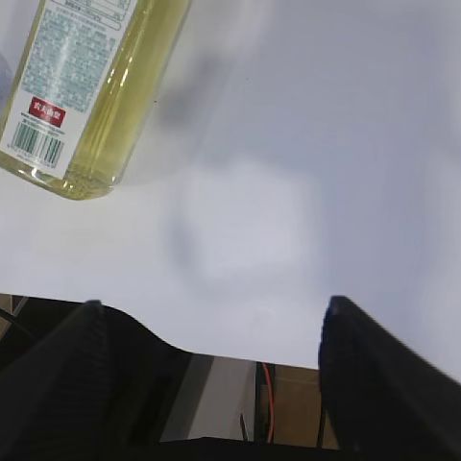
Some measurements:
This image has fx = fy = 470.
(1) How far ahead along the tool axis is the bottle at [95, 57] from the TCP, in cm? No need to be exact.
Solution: 14
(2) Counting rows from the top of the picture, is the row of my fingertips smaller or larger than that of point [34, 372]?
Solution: Smaller.
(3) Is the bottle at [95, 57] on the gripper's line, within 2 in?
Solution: Nope.
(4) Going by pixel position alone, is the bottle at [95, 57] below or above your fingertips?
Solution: Above.
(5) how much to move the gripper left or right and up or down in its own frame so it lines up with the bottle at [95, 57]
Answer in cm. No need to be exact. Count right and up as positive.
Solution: [-5, 5]
